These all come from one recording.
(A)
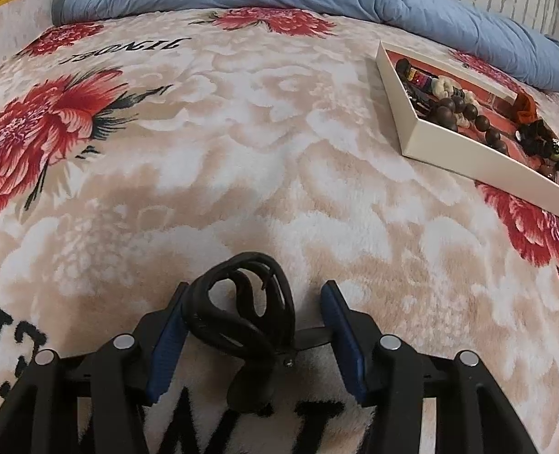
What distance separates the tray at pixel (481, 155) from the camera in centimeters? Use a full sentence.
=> The tray at pixel (481, 155) is at a depth of 17.8cm.
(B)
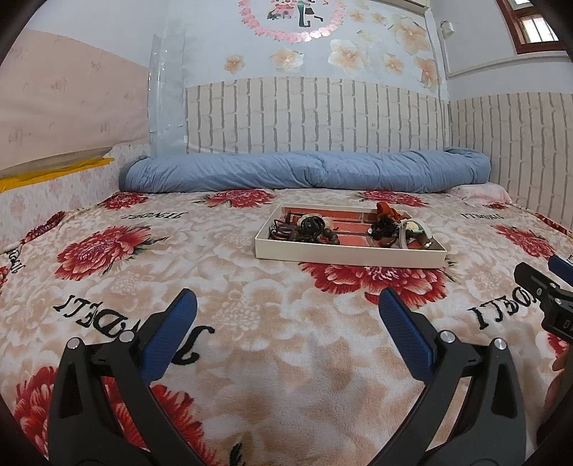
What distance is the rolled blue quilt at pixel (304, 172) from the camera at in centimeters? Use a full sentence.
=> The z-distance from the camera to the rolled blue quilt at pixel (304, 172) is 89.5cm.
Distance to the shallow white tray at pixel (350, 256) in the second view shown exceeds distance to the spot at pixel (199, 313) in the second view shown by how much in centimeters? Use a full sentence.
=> Compared with the spot at pixel (199, 313) in the second view shown, the shallow white tray at pixel (350, 256) in the second view shown is farther from the lens by 9.9cm.
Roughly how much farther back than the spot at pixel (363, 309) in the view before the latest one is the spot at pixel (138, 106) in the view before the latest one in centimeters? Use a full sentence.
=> Along the optical axis, the spot at pixel (138, 106) in the view before the latest one lies beyond the spot at pixel (363, 309) in the view before the latest one by 8.3cm.
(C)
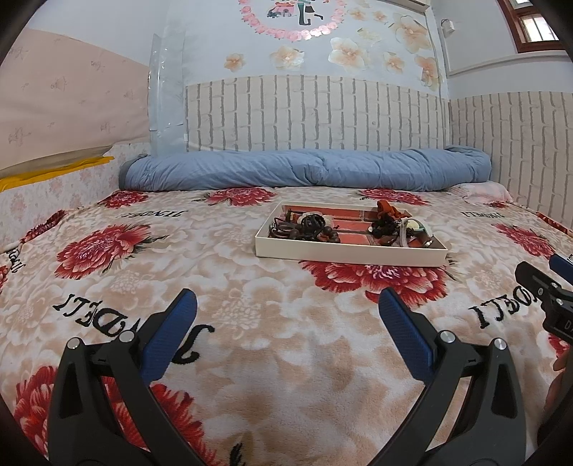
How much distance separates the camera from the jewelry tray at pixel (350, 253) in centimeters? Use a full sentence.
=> The camera's distance to the jewelry tray at pixel (350, 253) comes out to 32.9cm.
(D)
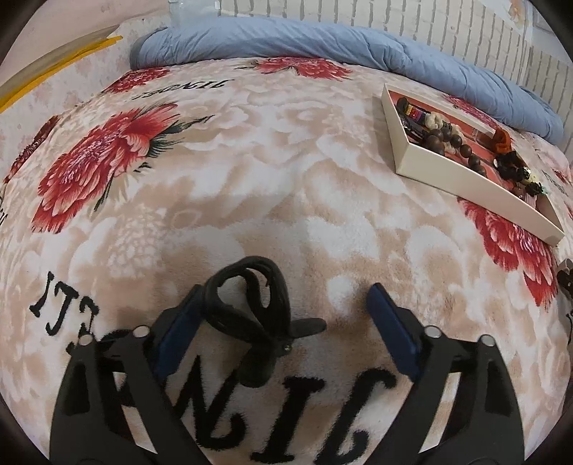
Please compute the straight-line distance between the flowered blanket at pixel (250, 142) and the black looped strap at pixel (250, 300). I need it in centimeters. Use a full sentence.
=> In the real scene, the flowered blanket at pixel (250, 142) and the black looped strap at pixel (250, 300) are separated by 15.1cm, point to point.
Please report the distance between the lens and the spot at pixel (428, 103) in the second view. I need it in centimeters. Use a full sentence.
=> The camera's distance to the spot at pixel (428, 103) in the second view comes out to 113.1cm.
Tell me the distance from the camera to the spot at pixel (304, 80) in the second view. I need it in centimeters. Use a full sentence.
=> The estimated depth of the spot at pixel (304, 80) in the second view from the camera is 112.0cm.
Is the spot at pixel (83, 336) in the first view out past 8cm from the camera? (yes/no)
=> Yes.
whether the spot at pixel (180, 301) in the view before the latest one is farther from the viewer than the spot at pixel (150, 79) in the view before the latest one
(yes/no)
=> No.
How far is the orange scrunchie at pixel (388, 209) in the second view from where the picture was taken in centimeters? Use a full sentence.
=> The distance between the lens and the orange scrunchie at pixel (388, 209) in the second view is 48.7cm.
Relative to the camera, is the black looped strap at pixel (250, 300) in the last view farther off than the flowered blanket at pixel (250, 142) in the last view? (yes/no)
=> No.
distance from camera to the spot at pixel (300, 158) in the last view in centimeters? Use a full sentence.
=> The spot at pixel (300, 158) in the last view appears at a camera distance of 18.4cm.
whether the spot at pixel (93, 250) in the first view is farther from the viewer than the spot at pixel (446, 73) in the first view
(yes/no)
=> No.
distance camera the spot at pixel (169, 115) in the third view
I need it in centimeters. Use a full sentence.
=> The photo places the spot at pixel (169, 115) in the third view at a depth of 114.9cm.
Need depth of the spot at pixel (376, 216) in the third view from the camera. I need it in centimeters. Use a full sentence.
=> Seen from the camera, the spot at pixel (376, 216) in the third view lies at a depth of 53.3cm.
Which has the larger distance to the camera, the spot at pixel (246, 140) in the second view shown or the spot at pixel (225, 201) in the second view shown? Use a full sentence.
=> Of the spot at pixel (246, 140) in the second view shown and the spot at pixel (225, 201) in the second view shown, the camera is farther from the spot at pixel (246, 140) in the second view shown.
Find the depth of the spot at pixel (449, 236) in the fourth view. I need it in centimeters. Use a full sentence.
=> Relative to the camera, the spot at pixel (449, 236) in the fourth view sits at a depth of 14.5cm.
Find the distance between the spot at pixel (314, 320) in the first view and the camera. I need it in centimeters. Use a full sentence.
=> The distance from the camera to the spot at pixel (314, 320) in the first view is 12.2cm.
